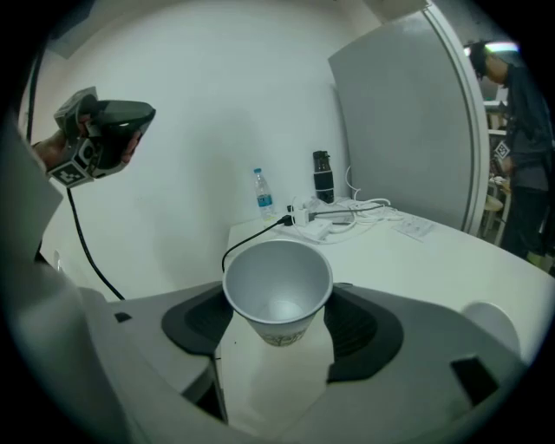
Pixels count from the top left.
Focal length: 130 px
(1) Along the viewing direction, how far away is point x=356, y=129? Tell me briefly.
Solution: Depth: 45.4 centimetres.
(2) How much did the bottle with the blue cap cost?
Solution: Can't tell from here.
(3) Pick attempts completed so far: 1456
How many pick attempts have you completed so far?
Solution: I have completed 1456 pick attempts so far.
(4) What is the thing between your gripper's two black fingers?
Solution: A whitish-grey cup is between my gripper's fingers.
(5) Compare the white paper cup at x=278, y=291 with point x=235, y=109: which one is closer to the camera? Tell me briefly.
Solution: The white paper cup at x=278, y=291 is the nearer one.
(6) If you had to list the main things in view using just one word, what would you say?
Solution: Cups
